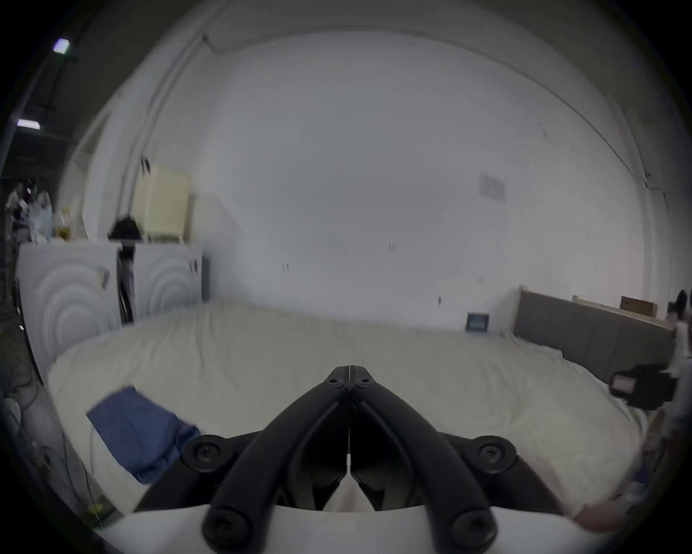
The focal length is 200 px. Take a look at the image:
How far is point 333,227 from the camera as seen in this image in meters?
1.225

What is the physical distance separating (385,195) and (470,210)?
57.6 centimetres

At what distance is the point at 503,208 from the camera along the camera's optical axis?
43.74 inches

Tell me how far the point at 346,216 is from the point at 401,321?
725mm

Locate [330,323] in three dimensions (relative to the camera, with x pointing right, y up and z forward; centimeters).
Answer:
(-9.2, -26.4, 115.6)

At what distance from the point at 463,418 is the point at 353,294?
3.001 feet

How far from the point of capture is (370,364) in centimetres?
71.5

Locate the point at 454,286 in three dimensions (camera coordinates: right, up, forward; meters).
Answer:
(0.677, -0.054, 1.178)

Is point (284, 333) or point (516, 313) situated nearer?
point (284, 333)

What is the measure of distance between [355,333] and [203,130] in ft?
7.037

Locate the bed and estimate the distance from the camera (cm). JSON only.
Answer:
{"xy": [412, 360], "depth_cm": 77.5}

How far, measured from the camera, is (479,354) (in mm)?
854

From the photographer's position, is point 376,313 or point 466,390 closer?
point 466,390

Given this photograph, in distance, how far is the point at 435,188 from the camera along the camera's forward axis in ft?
3.779

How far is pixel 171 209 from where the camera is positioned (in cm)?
101.4

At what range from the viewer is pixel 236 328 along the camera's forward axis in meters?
0.836

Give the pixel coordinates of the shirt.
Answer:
(137, 431)

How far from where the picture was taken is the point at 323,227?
1.230 metres

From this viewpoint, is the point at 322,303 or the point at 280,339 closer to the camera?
the point at 280,339
